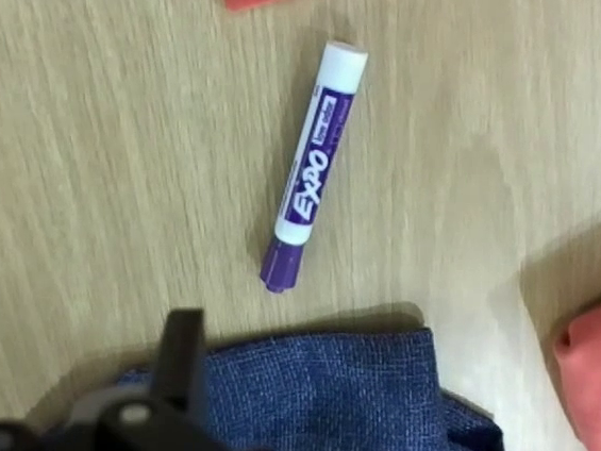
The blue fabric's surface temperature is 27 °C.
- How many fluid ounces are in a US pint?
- There are 16 US fluid ounces in a US pint.
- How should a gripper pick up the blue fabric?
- Pinch a fold or raised edge gently and lift slowly so it doesn't slip.
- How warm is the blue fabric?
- The blue fabric's surface temperature is 27 °C.
- Estimate how far from the lens the spot at pixel (323, 257) is.
- Around 381mm.
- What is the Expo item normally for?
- It is normally used for writing on whiteboards.
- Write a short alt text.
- A purple Expo marker lies on a pale wood-grain surface near dark blue fabric.
- How far off is the denim seen at (331, 405) from the marker seen at (311, 170)?
- Around 138mm.
- For the denim seen at (331, 405) and the marker seen at (311, 170), whose distance to the camera is larger?
- The denim.
